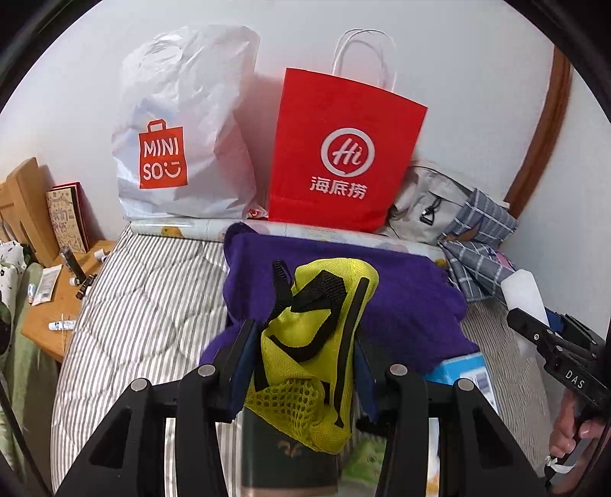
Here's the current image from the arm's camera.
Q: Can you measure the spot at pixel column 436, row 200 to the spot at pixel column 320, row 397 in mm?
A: 452 mm
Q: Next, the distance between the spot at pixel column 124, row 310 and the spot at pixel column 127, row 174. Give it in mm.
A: 211 mm
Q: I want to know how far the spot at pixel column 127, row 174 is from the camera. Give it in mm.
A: 277 mm
